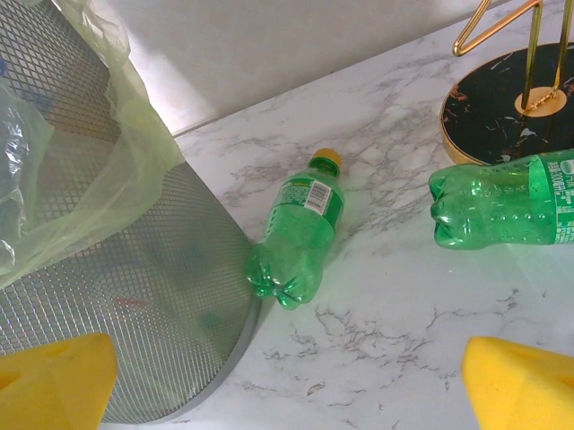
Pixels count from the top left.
Relative to the photo, should the orange cap seen at (328, 156) be pushed down or up so it arrives at the bin seen at (91, 296)? Answer: down
In this image, would the orange cap seen at (328, 156) be right or left of the bin seen at (91, 296)? Answer: right
After the gripper moves 4 cm in its pointing direction, are the fingertips beyond the point level with the bin seen at (91, 296)? Answer: no
The orange cap seen at (328, 156) is the goal; which way does the bin seen at (91, 296) move relative to the camera: farther or closer? Answer: farther
